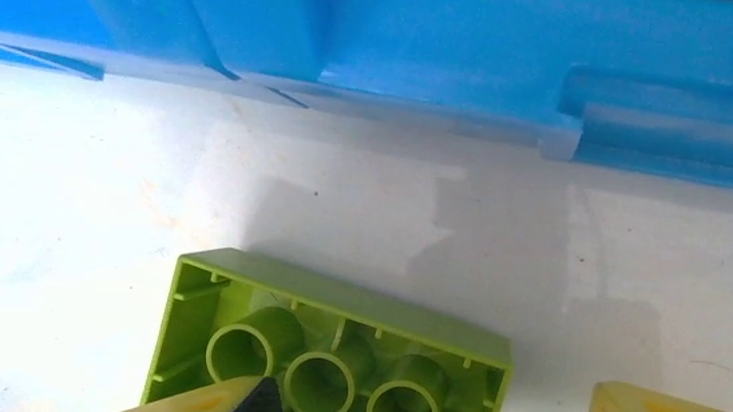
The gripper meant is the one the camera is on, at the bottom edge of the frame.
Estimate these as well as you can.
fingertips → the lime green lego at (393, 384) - 0.008 metres
